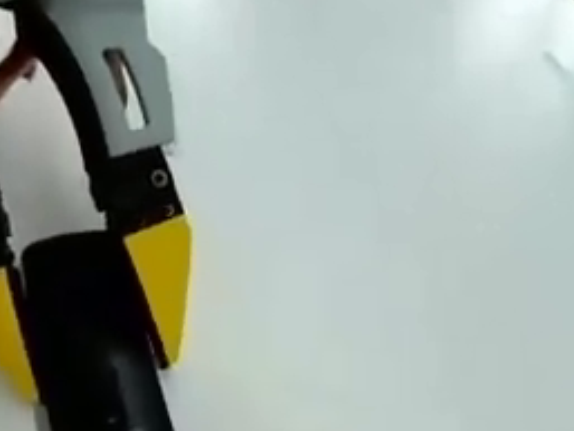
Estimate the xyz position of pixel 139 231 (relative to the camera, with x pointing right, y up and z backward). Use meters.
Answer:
(-0.043, -0.004, -0.133)

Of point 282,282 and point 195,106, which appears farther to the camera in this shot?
point 195,106

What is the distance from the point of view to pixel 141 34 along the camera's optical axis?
5.18 inches

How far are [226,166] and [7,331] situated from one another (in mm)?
129

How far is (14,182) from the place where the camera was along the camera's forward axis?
0.600ft

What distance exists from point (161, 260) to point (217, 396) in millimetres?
53

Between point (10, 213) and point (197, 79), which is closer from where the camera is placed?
point (10, 213)

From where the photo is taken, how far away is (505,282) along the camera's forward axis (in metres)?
0.224

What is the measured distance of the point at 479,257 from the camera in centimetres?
22.8

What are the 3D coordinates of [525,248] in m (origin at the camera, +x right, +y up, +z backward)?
(0.139, -0.011, -0.246)

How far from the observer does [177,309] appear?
0.141 meters

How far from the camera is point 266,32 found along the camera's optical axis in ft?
1.029

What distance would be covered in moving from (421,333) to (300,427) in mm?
69

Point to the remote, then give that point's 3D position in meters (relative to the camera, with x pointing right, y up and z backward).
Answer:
(117,407), at (-0.049, -0.057, -0.124)

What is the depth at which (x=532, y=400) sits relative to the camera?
0.187 m

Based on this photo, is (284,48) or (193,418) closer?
(193,418)

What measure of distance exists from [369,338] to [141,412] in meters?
0.095

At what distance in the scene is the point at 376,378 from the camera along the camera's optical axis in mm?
172
